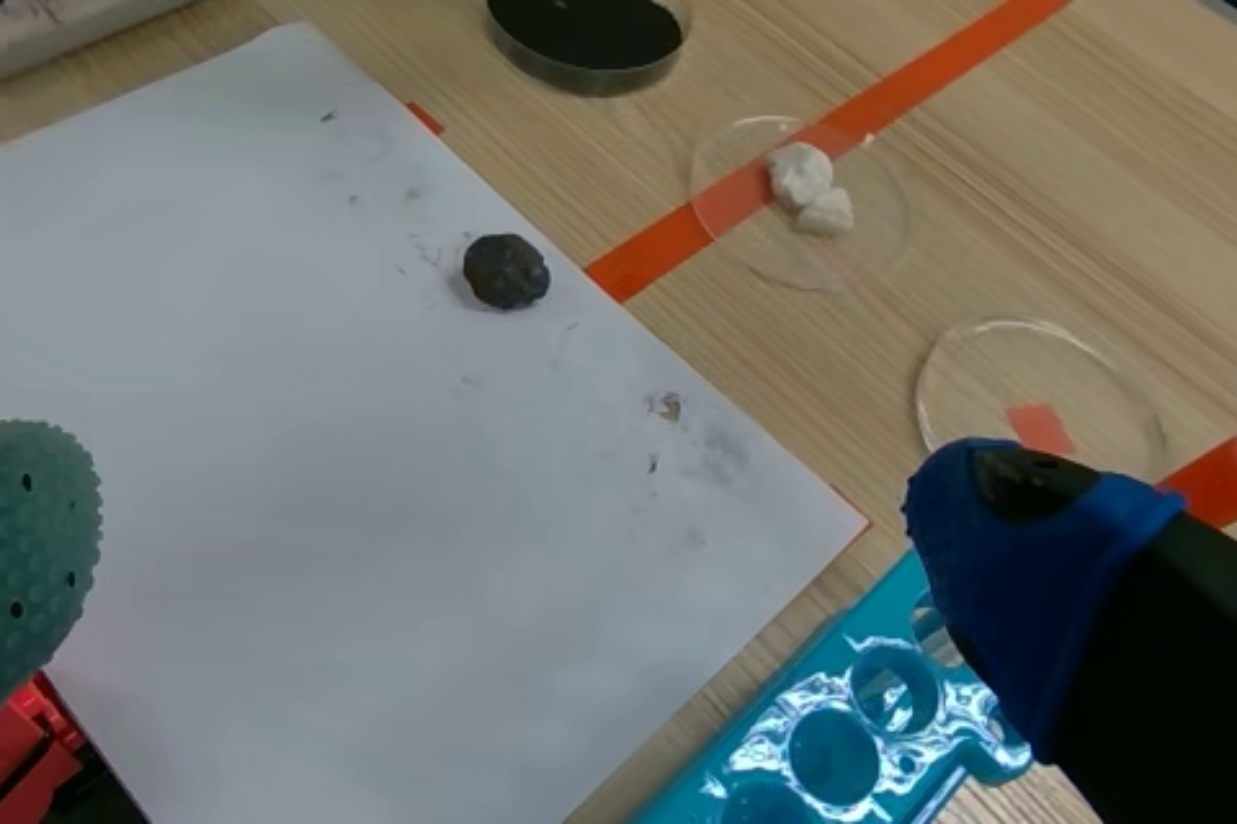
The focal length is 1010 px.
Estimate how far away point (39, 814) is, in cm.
25.3
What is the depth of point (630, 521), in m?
0.320
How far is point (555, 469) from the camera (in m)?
0.325
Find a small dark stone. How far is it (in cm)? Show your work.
Position in the image: (508, 274)
Opposite edges: (487, 234), (524, 308)
Size in pixels = √((524 − 487)² + (308 − 234)²) = 83 px
True size ≈ 2.8 cm
Distance = focal length × true size / size in pixels = 1010 × 2.8 / 83 = 34.1 cm
